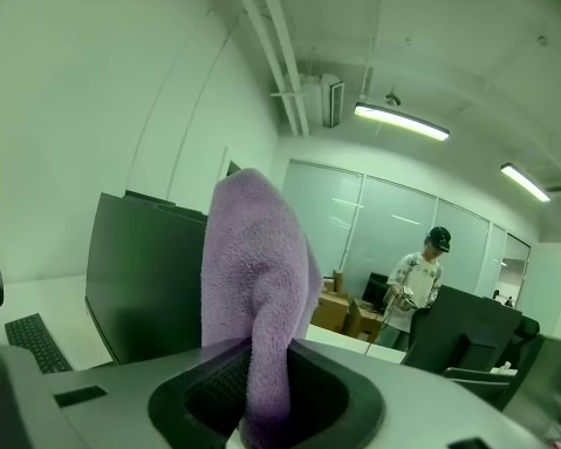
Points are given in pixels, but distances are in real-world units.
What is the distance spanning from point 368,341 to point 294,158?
2.77 meters

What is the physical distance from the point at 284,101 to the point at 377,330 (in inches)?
117.15

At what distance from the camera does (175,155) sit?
110.5cm

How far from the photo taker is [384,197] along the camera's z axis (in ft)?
8.10

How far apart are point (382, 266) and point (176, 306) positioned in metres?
2.80

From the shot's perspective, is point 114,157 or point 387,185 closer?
point 114,157

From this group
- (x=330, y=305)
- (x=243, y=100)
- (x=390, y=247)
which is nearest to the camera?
(x=243, y=100)

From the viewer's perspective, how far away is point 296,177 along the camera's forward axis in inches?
110.14

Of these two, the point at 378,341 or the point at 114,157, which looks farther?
the point at 378,341

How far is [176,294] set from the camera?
0.16 metres

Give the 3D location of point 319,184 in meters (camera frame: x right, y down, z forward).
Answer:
(0.593, -0.617, 2.710)

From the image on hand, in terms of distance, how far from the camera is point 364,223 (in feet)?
8.22

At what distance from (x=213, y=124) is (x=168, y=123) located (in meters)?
0.49

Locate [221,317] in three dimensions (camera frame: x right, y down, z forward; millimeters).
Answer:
(-38, 60, 102)

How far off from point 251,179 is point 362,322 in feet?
7.20

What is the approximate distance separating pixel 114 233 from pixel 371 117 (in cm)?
255.2

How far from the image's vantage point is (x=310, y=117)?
2.66 meters

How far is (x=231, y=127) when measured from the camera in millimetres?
1642

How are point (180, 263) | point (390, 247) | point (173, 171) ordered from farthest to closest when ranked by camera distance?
point (390, 247) > point (173, 171) > point (180, 263)

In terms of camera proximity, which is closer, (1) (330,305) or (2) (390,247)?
(1) (330,305)

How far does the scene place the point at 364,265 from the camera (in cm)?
244.4

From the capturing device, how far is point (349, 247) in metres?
2.52

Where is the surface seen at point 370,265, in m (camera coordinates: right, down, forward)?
(1.343, 0.575, 2.426)
